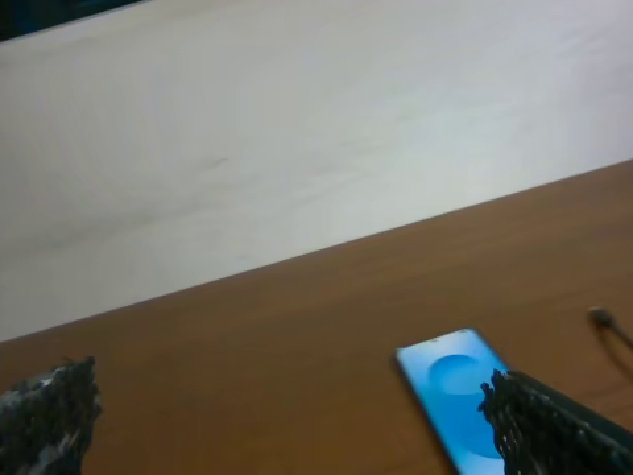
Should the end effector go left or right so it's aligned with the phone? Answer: Right.
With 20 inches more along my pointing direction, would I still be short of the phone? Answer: No.
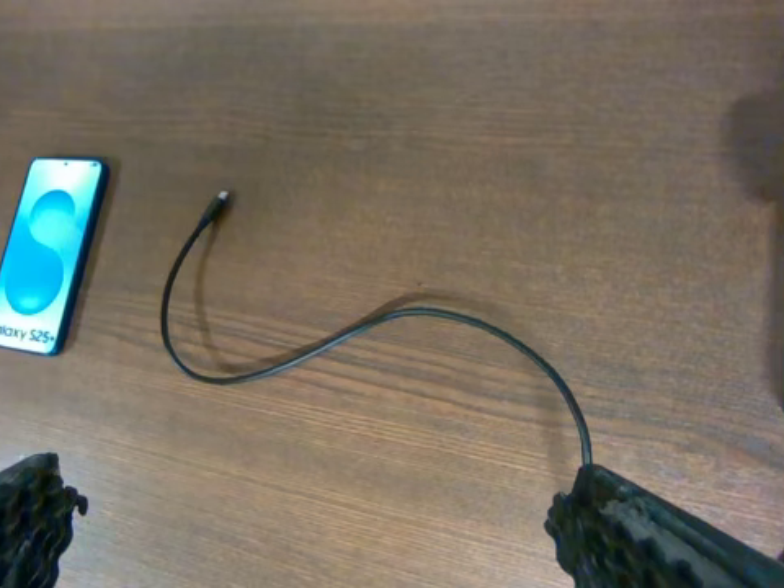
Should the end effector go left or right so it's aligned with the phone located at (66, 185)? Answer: Left.
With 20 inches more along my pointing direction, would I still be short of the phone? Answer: No.
